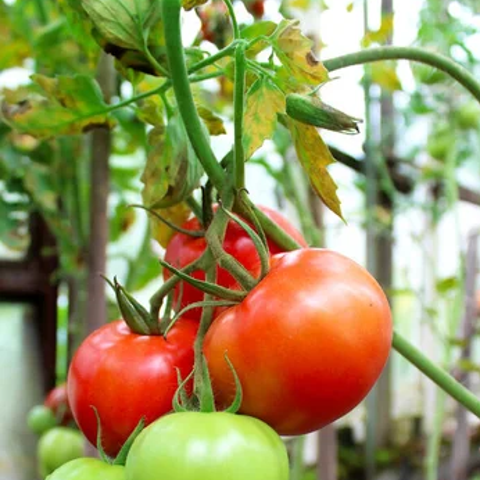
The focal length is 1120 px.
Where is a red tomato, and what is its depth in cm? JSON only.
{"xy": [303, 341], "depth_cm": 42.1}
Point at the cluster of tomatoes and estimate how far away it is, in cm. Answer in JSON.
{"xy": [214, 454], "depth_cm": 39.3}
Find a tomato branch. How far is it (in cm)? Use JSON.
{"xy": [436, 64], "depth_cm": 52.9}
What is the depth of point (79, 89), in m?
0.546
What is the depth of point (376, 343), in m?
0.435
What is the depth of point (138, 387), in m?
0.439
